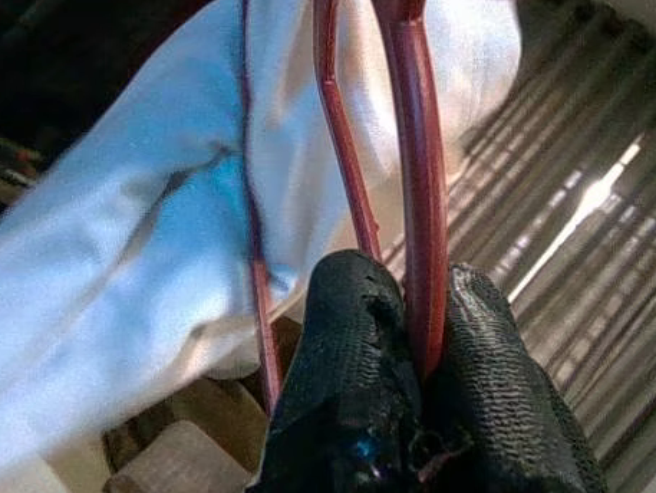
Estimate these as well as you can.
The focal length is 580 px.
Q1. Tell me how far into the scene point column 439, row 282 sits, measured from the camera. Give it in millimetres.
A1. 70 mm

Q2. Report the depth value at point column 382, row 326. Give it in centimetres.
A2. 7 cm

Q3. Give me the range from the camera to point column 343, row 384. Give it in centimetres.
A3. 6 cm

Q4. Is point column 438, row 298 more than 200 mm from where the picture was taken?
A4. no

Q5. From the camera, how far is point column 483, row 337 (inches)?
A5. 3 in

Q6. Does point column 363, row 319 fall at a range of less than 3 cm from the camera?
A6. no

